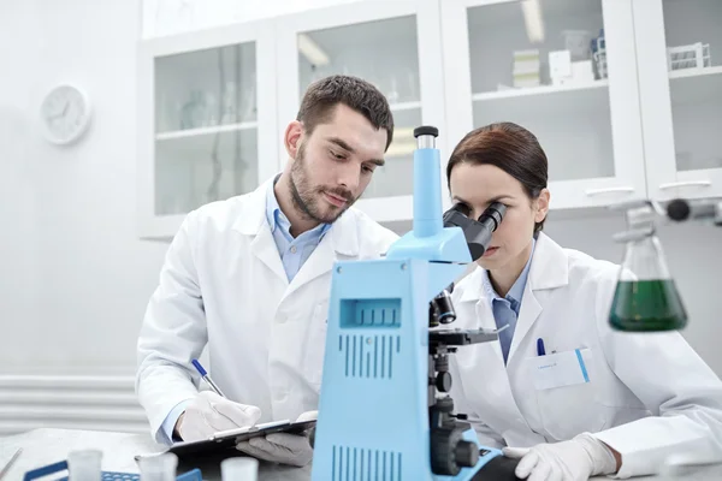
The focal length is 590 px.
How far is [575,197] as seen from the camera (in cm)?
208

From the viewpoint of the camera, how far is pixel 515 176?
133 cm

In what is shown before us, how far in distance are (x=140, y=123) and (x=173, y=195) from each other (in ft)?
1.12

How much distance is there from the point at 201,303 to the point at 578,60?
1586mm

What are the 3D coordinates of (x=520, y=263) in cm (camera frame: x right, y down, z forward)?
(39, 6, 144)

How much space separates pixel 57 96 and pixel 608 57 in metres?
2.63

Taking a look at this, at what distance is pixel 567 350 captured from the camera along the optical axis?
4.22ft

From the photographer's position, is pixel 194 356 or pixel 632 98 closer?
pixel 194 356

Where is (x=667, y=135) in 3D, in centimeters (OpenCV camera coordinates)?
(102, -35, 199)

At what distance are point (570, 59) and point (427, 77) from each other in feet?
1.73

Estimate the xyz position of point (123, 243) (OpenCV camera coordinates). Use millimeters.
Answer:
(-1188, 15, 2971)

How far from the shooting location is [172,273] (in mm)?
1660

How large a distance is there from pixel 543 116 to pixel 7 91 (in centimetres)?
269

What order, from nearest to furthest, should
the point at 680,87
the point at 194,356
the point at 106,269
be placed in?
1. the point at 194,356
2. the point at 680,87
3. the point at 106,269

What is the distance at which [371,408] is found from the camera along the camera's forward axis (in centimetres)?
76

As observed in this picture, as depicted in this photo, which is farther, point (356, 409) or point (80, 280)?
point (80, 280)

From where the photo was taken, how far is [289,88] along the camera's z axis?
2.38 m

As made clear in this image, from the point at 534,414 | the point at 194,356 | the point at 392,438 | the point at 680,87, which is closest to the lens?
the point at 392,438

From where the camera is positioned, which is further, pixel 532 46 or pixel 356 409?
pixel 532 46

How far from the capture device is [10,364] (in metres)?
3.02

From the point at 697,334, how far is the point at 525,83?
1173 millimetres

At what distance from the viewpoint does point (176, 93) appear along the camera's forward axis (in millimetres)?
2619

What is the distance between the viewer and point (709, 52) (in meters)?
2.07
